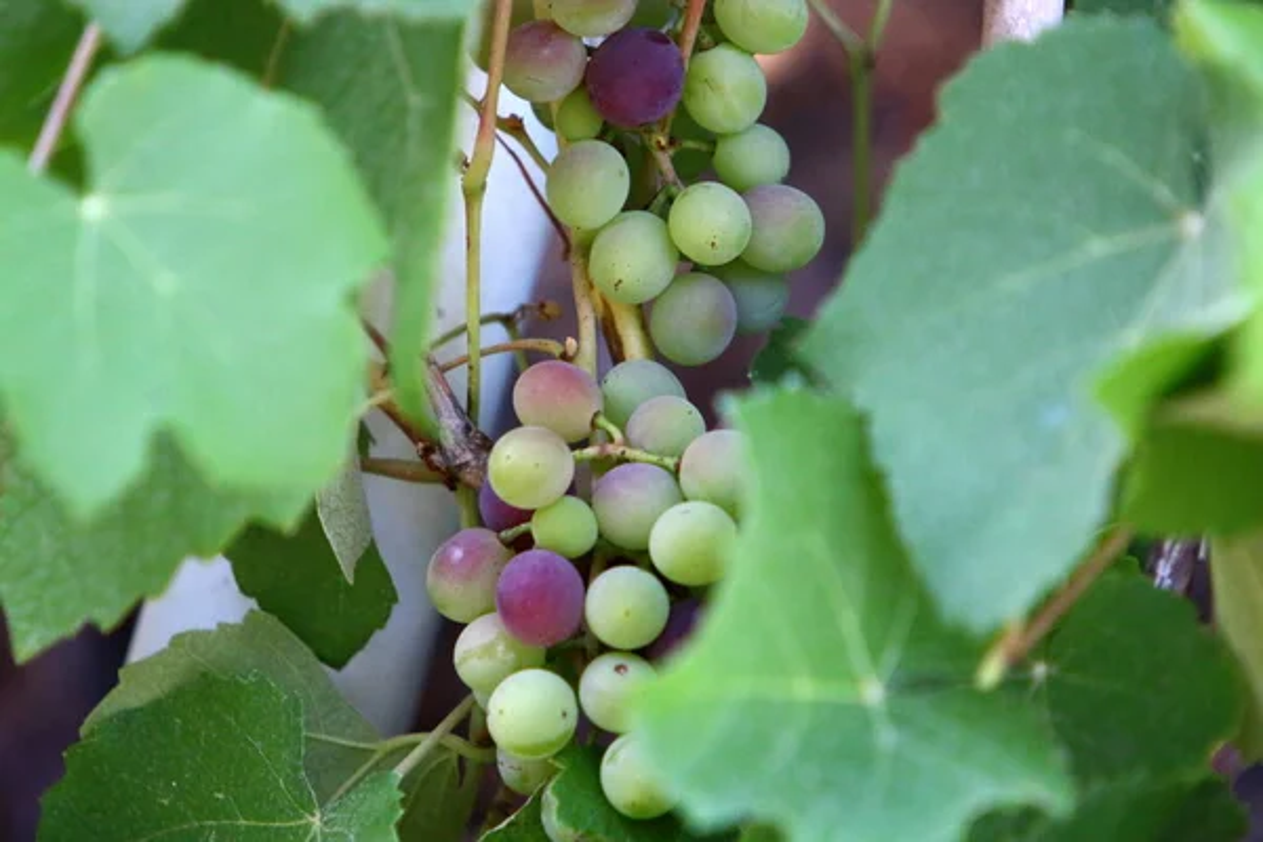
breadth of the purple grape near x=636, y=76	0.015 meters
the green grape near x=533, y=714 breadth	0.013 meters
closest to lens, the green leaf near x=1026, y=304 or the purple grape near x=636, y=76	the green leaf
